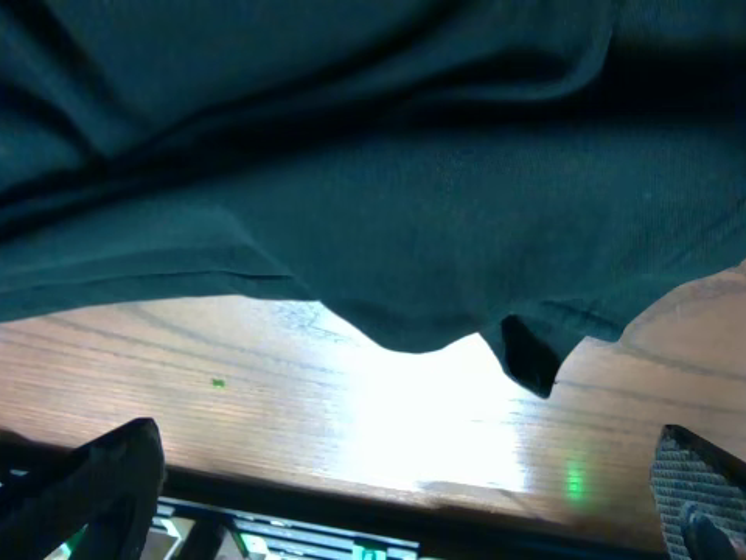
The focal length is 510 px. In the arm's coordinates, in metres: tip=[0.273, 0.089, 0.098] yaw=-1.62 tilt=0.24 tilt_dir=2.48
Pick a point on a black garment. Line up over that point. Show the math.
Black garment: pixel (462, 168)
Where the gripper would land: (448, 216)
Offset right in the picture ≈ 0.004 m
Offset up in the picture ≈ 0.016 m
Picture right, in the arm's axes = (cos(yaw), sin(yaw)) = (cos(-1.62), sin(-1.62)) = (-0.049, -0.999)
Picture up, in the arm's axes = (-sin(yaw), cos(yaw)) = (0.999, -0.049)
Move = offset right × picture right + offset up × picture up = 0.004 × (-0.049, -0.999) + 0.016 × (0.999, -0.049) = (0.016, -0.005) m
New position = tip + move = (0.273, 0.089) + (0.016, -0.005) = (0.289, 0.084) m
Length of the move = √(0.016² + (-0.005)²) = 0.017 m
Lined up before the move (within 0.02 m)? 0.017 < 0.02, so yes
